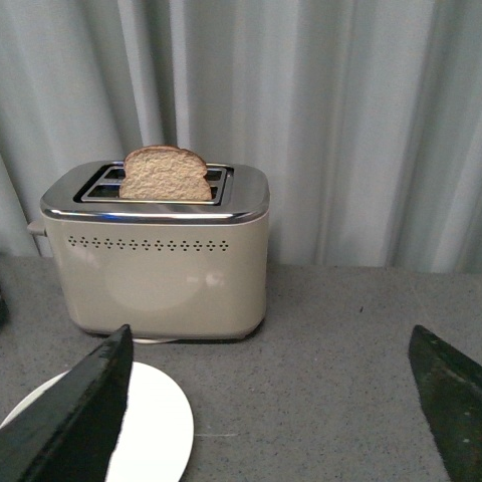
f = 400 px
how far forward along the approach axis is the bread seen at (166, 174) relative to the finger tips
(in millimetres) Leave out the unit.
342

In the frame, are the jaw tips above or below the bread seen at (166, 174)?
below

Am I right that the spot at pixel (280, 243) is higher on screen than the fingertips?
yes

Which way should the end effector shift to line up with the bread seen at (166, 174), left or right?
left

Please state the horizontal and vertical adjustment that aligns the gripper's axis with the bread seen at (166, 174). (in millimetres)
left: 79, then down: 81

